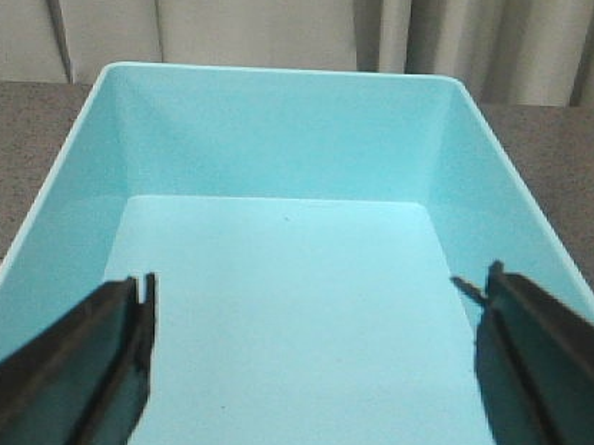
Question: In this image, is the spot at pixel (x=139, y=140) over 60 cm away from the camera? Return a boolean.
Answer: false

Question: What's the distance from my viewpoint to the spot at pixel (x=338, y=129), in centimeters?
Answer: 48.5

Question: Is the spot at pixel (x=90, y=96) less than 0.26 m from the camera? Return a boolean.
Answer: false

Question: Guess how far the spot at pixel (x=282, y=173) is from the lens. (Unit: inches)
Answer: 19.9

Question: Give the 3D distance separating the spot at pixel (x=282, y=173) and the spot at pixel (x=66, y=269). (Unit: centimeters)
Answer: 18.8

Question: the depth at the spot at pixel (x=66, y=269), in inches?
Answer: 14.2

